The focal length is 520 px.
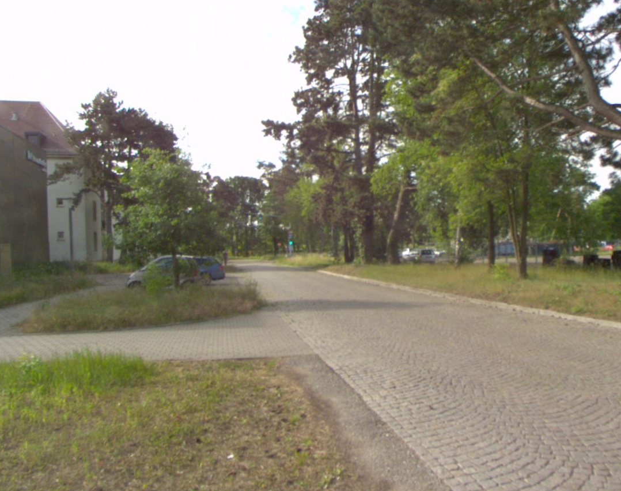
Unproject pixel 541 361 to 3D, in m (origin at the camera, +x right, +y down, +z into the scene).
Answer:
(3.33, 1.66, 7.16)

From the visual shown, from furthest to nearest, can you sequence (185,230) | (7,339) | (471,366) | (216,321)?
(185,230) → (216,321) → (7,339) → (471,366)

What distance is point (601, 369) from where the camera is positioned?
6.50 metres

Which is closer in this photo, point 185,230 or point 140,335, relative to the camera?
point 140,335

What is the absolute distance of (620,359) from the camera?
7.07 m

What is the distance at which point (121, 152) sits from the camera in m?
50.0

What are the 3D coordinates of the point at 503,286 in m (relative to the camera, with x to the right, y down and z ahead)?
(6.19, 1.32, 16.04)

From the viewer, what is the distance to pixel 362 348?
8.78m

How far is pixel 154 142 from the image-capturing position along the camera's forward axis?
61139 mm

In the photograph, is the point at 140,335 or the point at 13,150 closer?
the point at 140,335

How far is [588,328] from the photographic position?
999 cm

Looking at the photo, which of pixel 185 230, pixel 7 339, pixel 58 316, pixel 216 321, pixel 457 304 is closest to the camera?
pixel 7 339

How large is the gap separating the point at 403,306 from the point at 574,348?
693cm

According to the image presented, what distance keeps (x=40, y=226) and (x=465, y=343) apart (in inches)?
1634

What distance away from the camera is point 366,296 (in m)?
18.5

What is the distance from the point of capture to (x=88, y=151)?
54545mm

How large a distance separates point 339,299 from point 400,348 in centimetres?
942

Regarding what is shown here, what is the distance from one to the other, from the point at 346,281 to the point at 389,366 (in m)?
20.1

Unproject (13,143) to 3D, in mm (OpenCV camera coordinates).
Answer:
(-20020, -6901, 38261)

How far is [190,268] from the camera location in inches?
731

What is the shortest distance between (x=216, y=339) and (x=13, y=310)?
892 centimetres

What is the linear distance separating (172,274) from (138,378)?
10239mm

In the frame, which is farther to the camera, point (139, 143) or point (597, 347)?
point (139, 143)
